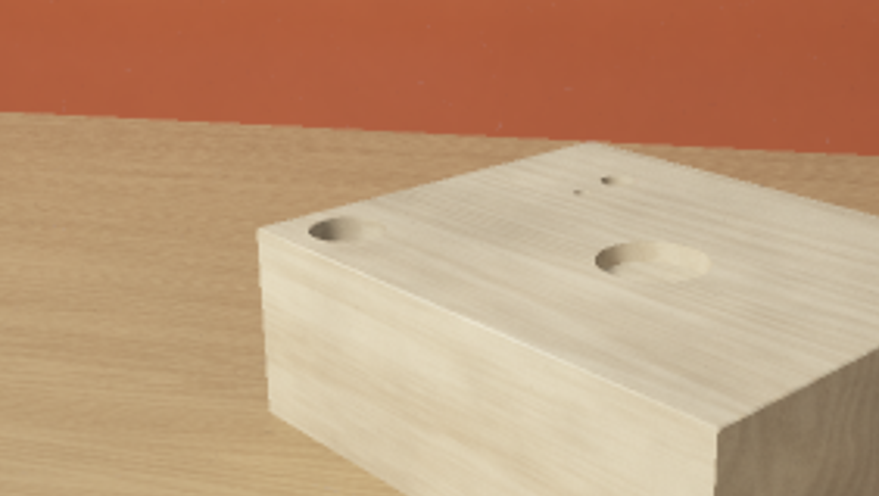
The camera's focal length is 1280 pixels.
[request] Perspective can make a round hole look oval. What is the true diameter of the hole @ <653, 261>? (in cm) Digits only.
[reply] 3.0
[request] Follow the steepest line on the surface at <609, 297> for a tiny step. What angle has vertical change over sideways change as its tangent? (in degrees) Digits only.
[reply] 1
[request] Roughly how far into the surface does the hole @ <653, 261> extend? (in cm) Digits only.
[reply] 0.6
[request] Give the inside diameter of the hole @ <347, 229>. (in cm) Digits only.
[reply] 2.2
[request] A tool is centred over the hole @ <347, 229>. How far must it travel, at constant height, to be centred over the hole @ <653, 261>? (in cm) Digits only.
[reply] 8.7
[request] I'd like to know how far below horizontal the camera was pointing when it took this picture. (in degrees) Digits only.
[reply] 20
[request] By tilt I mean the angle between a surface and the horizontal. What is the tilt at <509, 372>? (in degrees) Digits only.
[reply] 90
